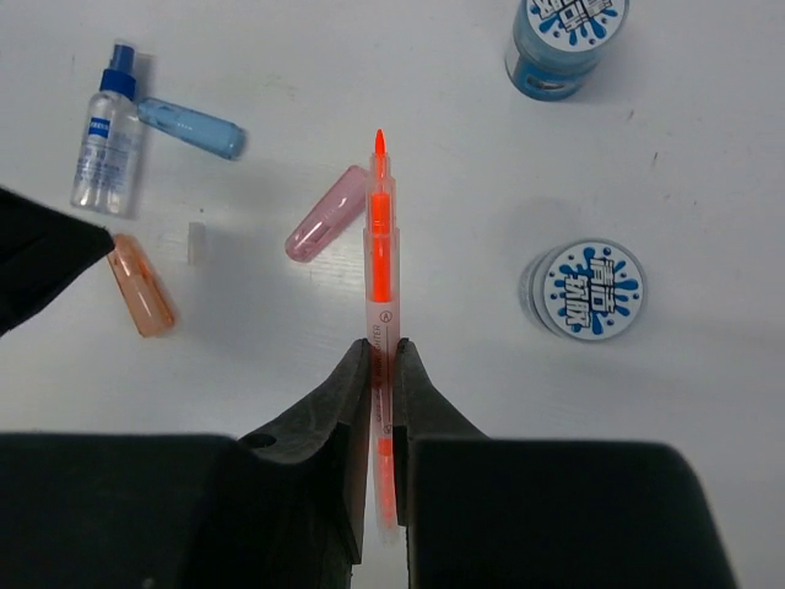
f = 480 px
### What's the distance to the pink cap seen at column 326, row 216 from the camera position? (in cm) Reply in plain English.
The pink cap seen at column 326, row 216 has a depth from the camera of 35.3 cm.

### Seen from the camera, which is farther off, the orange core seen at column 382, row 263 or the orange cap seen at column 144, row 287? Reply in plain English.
Of the orange core seen at column 382, row 263 and the orange cap seen at column 144, row 287, the one with the larger depth is the orange cap.

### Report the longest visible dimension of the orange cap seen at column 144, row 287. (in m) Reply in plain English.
The overall length of the orange cap seen at column 144, row 287 works out to 0.085 m.

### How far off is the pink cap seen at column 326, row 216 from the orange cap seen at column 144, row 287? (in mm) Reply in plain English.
Going straight from the orange cap seen at column 144, row 287 to the pink cap seen at column 326, row 216 covers 151 mm.

